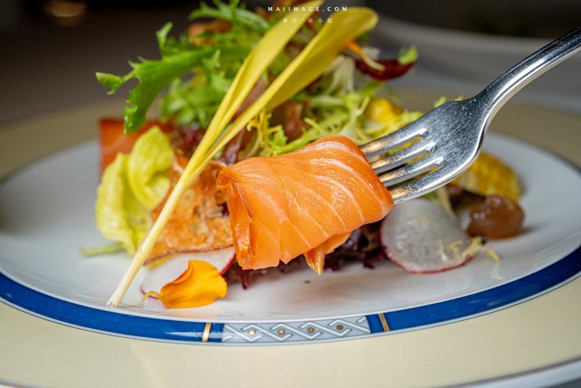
length the orange flower petal seen at (193, 286) please
A. 53 millimeters
B. 26 millimeters
-> B. 26 millimeters
how wide the crispy fried garnish seen at (194, 215) is?
A. 60 millimeters
B. 34 millimeters
C. 106 millimeters
-> B. 34 millimeters
Looking at this picture, how long is the sliced radish seen at (182, 265)?
A. 23 millimeters
B. 47 millimeters
C. 33 millimeters
-> C. 33 millimeters
What does the smoked salmon slice seen at (302, 201) measure across?
A. 300 millimeters
B. 87 millimeters
C. 162 millimeters
D. 47 millimeters
-> D. 47 millimeters
Which is further into the scene, the smoked salmon slice seen at (302, 201) or the crispy fried garnish seen at (194, 215)?
A. the crispy fried garnish
B. the smoked salmon slice
-> A. the crispy fried garnish
What is the depth value of the orange flower petal seen at (193, 286)?
A. 439 millimeters
B. 256 millimeters
-> B. 256 millimeters
